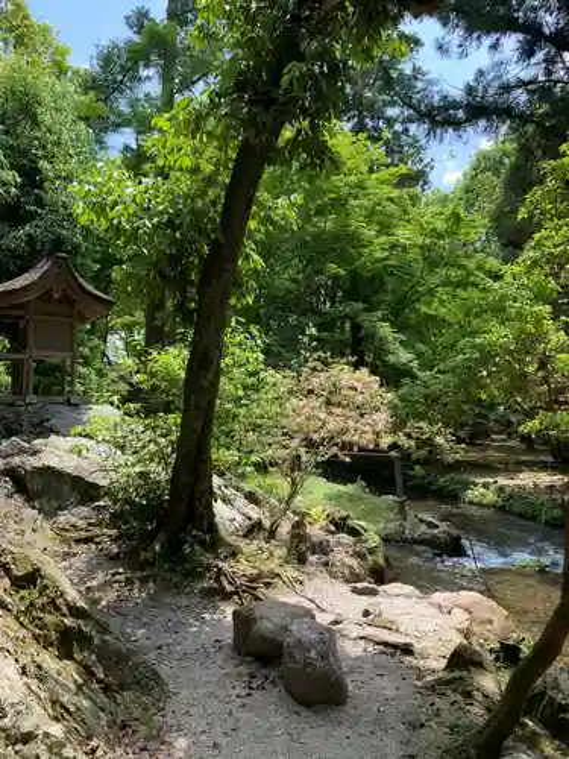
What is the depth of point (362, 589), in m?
6.78
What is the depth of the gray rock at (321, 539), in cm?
768.4
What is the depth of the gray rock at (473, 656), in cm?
464.5
